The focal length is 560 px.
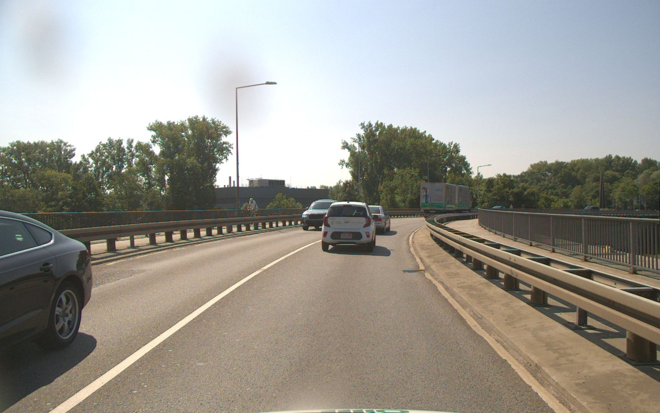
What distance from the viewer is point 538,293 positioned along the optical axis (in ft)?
24.5

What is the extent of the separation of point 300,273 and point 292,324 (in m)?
4.71

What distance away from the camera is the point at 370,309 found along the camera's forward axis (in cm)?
754

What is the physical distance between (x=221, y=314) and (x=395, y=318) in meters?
2.22

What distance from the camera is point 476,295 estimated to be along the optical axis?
8.33 metres

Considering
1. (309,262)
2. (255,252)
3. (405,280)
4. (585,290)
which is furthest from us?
(255,252)

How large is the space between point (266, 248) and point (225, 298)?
907 centimetres

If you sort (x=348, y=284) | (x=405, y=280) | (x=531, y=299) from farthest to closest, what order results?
(x=405, y=280) > (x=348, y=284) > (x=531, y=299)

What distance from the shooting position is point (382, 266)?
12.7 meters

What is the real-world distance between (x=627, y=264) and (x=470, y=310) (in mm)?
5814

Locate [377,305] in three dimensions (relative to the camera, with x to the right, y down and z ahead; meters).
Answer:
(0.59, 1.37, 7.84)

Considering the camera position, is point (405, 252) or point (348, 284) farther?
point (405, 252)

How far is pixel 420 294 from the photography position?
8.88m

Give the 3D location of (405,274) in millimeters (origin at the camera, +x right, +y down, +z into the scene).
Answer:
(1443, 1399, 11422)

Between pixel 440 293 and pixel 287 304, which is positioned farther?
pixel 440 293

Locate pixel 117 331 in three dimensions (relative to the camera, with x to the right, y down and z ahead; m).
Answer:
(-2.44, 1.37, 6.21)

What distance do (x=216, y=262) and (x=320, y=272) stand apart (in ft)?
10.3

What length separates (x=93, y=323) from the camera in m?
6.19

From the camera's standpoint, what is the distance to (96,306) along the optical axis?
20.1ft

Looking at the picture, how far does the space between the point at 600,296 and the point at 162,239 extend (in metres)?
17.0

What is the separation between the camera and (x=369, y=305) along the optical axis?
7.87 m

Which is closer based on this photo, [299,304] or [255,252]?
[299,304]

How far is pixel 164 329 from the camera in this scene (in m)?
6.31
